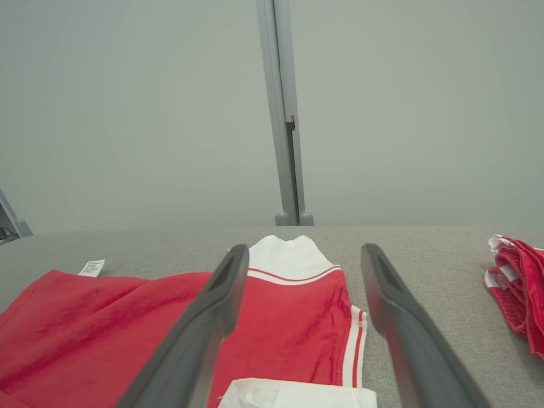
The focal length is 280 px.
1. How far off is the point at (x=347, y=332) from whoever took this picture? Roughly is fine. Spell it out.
Two hundred forty-eight millimetres
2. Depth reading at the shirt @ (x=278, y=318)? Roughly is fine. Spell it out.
Two hundred seventy-three millimetres
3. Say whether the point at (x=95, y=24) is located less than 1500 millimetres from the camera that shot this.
Yes
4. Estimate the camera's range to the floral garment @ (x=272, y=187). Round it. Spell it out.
Not in view
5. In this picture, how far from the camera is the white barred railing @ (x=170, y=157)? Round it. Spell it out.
Not in the image
